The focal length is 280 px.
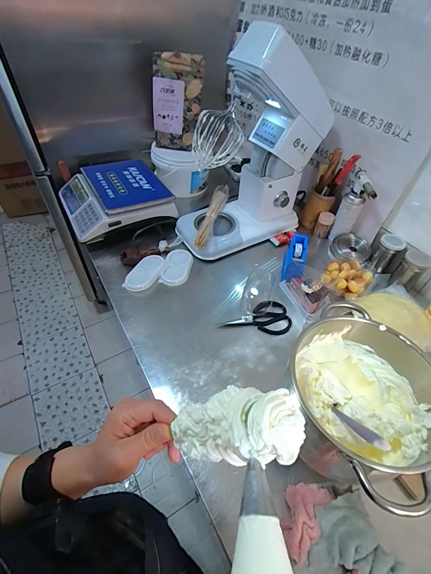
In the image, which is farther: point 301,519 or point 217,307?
point 217,307

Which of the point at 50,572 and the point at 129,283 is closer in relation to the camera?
the point at 50,572

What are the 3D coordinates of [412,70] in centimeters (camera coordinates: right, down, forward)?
(47.3, -51.9, 68.0)

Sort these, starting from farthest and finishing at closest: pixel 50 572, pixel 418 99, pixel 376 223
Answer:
pixel 376 223 → pixel 418 99 → pixel 50 572

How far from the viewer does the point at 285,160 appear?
84.8 centimetres

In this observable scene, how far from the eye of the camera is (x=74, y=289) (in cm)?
172.0

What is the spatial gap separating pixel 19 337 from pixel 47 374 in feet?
0.96

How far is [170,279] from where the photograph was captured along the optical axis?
826 millimetres

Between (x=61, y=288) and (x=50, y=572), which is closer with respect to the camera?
(x=50, y=572)

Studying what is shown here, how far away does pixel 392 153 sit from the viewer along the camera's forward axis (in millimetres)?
771

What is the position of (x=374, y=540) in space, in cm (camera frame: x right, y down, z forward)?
(24.6, 39.3, 43.8)

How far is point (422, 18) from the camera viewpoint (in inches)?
24.81

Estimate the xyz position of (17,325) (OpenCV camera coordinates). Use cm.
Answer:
(-108.6, 21.1, 155.3)

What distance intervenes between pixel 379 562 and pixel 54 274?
192.2 centimetres

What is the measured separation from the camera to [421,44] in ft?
2.13

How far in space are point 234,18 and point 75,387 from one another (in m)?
1.67

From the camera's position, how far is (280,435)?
13.8 centimetres

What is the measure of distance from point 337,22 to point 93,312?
1.61 m

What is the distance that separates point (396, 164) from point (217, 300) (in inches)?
24.04

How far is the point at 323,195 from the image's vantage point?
36.77 inches

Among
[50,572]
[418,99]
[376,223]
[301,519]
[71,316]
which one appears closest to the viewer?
[50,572]

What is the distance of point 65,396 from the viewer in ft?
4.36

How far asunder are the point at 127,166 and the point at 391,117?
83.7 cm
